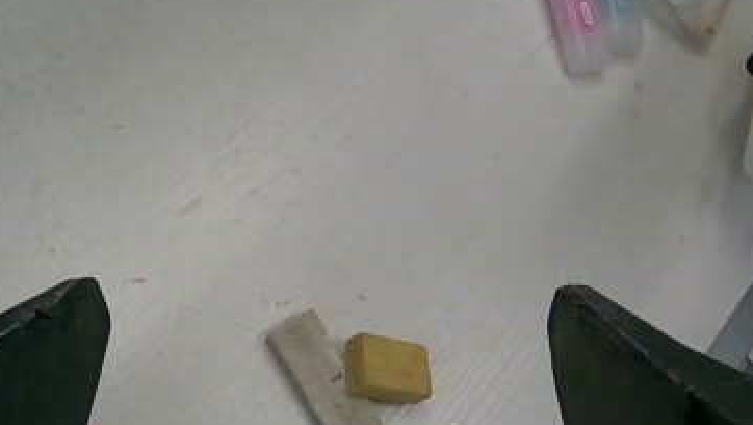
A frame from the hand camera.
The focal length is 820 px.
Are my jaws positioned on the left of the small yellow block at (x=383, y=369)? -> Yep.
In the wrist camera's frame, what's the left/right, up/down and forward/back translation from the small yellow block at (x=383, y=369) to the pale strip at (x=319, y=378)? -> 25 millimetres to the left / 4 millimetres down / 2 millimetres forward.
